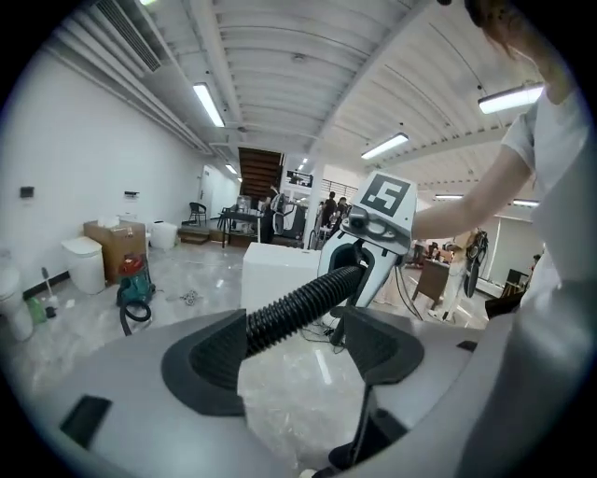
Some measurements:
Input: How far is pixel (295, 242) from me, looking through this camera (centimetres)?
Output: 399.5
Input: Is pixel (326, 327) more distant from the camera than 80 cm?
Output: Yes.
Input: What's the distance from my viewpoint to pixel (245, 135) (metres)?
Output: 2.845
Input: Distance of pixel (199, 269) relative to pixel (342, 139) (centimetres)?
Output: 376.0
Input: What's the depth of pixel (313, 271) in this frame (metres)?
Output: 1.276
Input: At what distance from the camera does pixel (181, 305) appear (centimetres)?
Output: 108.7
